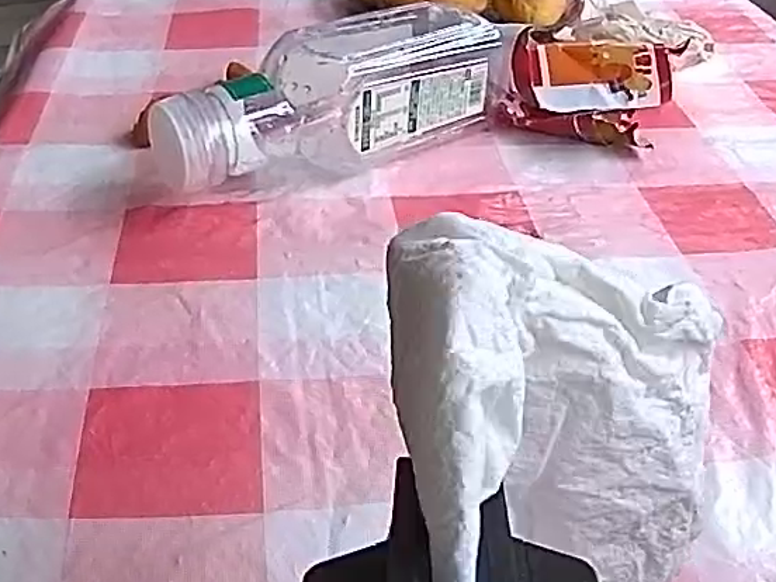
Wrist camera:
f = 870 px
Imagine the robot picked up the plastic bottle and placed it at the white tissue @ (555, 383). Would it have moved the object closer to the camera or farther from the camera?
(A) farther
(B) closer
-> B
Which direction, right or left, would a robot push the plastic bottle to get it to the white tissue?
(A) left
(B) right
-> B
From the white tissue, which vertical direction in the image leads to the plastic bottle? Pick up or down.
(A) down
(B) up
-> B
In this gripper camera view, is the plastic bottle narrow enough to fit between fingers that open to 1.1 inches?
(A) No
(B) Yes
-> A
